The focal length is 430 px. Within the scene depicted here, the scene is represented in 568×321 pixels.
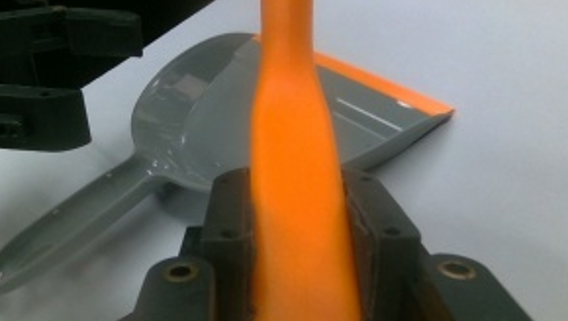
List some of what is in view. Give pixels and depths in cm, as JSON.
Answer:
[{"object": "brush handle", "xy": [300, 139], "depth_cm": 8.3}]

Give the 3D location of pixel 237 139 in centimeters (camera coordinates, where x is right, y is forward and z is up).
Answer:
(-3.0, 27.6, 1.3)

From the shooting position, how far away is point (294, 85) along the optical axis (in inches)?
3.53

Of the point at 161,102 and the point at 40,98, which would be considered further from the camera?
the point at 161,102

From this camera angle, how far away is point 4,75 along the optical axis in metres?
0.208

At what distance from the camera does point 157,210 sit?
0.253m

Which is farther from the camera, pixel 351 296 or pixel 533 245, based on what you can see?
pixel 533 245

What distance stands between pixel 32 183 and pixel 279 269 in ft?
0.964

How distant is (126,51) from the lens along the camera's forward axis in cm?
22.8

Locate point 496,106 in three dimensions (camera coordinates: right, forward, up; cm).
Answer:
(11.8, 24.6, 3.0)

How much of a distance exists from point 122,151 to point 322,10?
7.91 inches

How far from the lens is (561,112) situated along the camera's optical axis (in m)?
0.232

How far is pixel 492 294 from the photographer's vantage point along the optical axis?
0.207 feet

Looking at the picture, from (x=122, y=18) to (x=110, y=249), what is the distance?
0.129m

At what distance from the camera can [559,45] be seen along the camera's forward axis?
0.266 metres

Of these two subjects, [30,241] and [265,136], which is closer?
[265,136]

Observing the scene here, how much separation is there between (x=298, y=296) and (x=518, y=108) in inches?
8.46

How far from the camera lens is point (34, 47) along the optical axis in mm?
214
